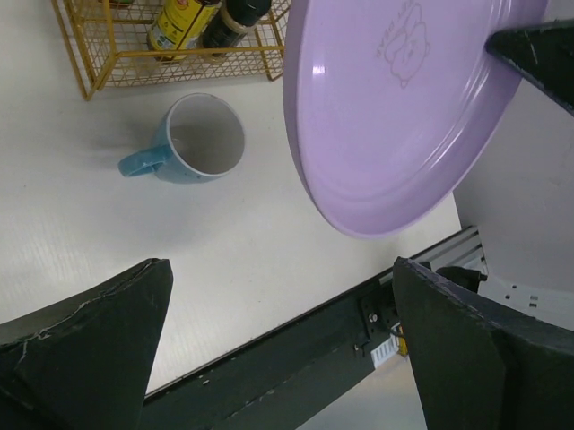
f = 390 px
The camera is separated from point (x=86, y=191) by 39 cm.
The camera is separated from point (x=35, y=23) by 38 cm.
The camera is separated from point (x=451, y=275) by 59 cm.
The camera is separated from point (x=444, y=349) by 10 cm.
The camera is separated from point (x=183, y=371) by 43 cm.
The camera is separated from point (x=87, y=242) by 39 cm.
